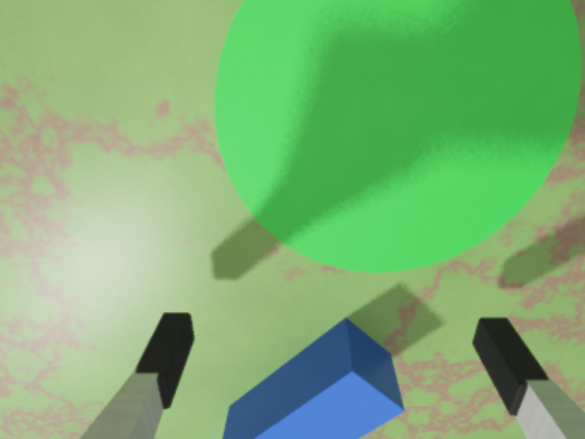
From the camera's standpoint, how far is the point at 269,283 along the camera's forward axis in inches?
5.31

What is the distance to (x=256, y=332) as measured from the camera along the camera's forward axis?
0.474 feet

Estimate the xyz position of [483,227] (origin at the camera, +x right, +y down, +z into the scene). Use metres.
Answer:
(0.058, 0.003, 0.118)

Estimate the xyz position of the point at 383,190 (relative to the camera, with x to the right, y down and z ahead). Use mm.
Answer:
(26, -8, 114)

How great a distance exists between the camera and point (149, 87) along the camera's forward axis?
109mm

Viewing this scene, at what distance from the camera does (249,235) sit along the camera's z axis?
0.127m

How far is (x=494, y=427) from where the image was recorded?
0.162 meters

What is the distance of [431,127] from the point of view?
10.6cm

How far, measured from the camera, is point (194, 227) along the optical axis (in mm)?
127

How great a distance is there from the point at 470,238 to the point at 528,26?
2.27 inches

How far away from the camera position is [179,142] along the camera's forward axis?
0.377ft
